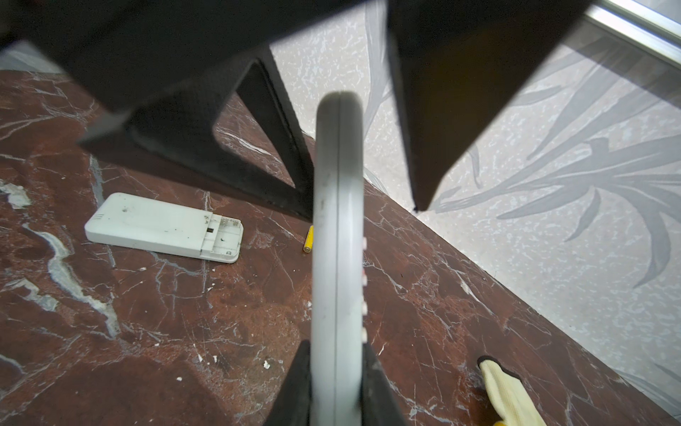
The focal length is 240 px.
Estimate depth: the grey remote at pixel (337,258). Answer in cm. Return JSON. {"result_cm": 7.2}
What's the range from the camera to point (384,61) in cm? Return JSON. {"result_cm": 49.8}
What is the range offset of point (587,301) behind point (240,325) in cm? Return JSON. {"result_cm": 24.5}
